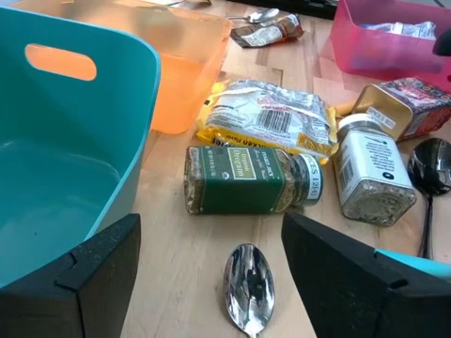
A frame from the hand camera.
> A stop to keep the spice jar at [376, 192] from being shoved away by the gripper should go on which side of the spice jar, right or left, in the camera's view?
right
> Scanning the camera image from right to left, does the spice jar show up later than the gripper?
no
